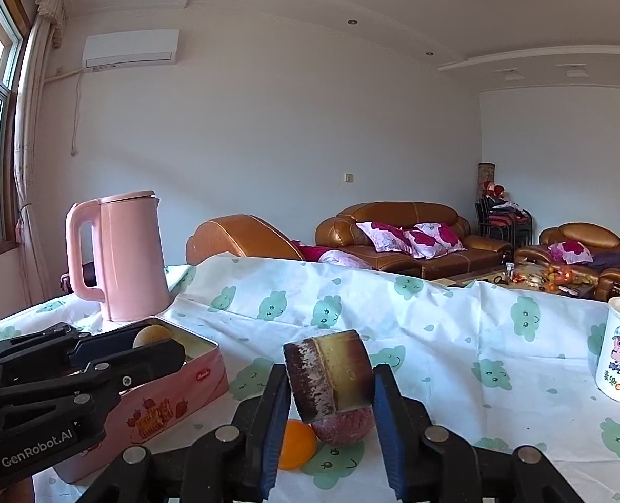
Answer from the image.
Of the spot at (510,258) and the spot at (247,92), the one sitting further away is the spot at (510,258).
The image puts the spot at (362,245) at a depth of 266 cm.
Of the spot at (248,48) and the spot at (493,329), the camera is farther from the spot at (248,48).
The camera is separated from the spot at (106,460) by 17 cm.
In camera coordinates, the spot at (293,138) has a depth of 276 cm.
